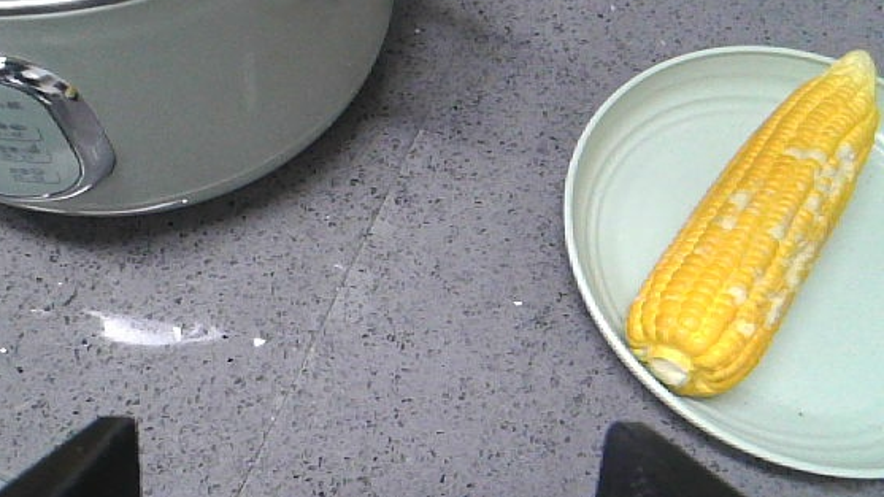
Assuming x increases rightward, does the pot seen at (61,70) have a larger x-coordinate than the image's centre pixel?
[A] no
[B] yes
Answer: [A]
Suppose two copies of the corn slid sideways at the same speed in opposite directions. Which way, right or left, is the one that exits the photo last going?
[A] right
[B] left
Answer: [B]
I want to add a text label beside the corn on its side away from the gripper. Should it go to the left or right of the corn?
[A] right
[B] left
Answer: [A]
